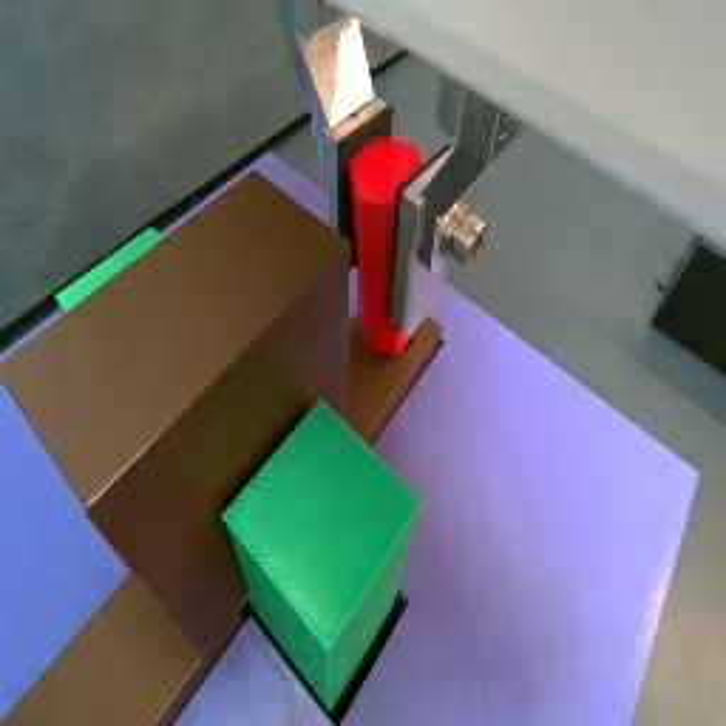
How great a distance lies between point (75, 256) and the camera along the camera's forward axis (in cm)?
26.6

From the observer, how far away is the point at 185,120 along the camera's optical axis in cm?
30.3

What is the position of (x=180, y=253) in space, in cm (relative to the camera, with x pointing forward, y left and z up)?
(9.1, 3.6, 1.7)

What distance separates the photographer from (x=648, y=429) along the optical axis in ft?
0.77

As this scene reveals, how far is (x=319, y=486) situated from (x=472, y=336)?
11.4cm

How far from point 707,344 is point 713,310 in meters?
0.02

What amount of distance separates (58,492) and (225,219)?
10.8cm

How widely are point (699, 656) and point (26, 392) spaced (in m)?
0.24

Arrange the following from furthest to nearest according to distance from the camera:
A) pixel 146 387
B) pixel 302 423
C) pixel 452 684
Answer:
pixel 452 684, pixel 302 423, pixel 146 387

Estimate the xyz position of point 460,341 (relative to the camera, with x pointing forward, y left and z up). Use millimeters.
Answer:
(188, -45, 8)

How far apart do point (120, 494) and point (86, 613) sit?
89 millimetres

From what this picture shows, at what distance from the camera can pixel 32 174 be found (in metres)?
0.25

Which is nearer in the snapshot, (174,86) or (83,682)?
(83,682)

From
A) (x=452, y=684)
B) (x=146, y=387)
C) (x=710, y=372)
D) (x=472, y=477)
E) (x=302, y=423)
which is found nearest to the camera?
(x=146, y=387)

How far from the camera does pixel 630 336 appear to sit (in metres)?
0.27

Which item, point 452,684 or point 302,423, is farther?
point 452,684

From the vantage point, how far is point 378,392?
0.535 feet

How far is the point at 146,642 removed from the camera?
0.390 feet

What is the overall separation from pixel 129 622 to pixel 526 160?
350 millimetres

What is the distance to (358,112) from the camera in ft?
0.45

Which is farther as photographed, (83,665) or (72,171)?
(72,171)

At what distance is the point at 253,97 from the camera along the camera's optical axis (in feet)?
1.09

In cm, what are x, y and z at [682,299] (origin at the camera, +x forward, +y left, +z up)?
(25.2, -18.7, 2.9)
